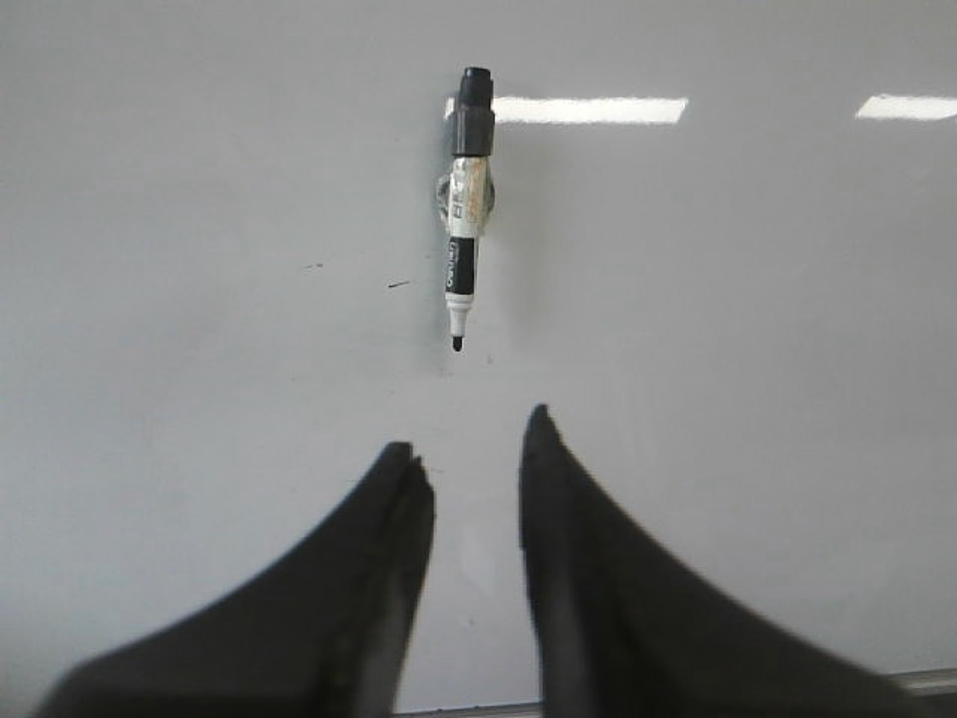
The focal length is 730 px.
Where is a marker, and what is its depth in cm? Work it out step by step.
Pixel: (473, 118)
Edge pixels: (454, 349), (480, 67)
Span in the image = sqrt((480 - 454)^2 + (349 - 67)^2) = 283 px
Real span ≈ 13.7 cm
Distance from the camera = focal length * real span / span in the image = 730 * 13.7 / 283 = 35.3 cm
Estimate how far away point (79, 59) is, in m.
0.347
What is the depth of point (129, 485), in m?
0.392
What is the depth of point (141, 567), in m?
0.403
